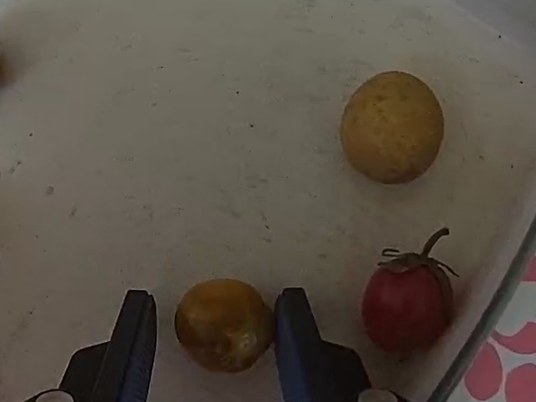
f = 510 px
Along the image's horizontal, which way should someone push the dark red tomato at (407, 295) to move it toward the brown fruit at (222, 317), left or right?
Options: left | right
left
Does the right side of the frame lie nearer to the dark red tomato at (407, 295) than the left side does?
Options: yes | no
yes
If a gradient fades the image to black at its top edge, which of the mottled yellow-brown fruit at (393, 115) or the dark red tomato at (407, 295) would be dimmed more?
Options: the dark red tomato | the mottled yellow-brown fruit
the mottled yellow-brown fruit
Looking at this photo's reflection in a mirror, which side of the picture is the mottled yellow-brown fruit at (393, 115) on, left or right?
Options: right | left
left
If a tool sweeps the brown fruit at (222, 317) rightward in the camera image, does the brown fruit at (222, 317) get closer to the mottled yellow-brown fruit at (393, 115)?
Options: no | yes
yes
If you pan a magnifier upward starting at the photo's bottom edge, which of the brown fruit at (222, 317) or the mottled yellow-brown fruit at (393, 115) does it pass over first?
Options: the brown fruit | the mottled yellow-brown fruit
the brown fruit
